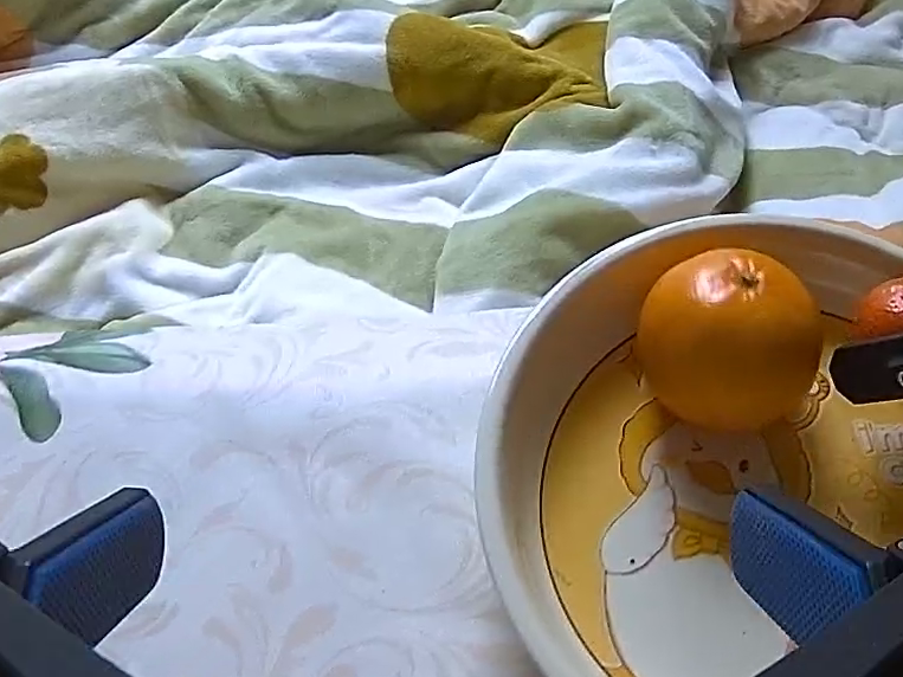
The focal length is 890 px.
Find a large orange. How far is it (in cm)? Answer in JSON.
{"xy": [730, 339], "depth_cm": 24.0}
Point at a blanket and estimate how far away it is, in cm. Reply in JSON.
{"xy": [328, 25], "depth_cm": 65.7}
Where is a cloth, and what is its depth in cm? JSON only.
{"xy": [269, 451], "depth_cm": 27.3}
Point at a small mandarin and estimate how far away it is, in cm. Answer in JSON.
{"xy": [902, 305], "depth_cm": 23.7}
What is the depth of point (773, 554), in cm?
12.3
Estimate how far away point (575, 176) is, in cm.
51.7
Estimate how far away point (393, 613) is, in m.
0.238
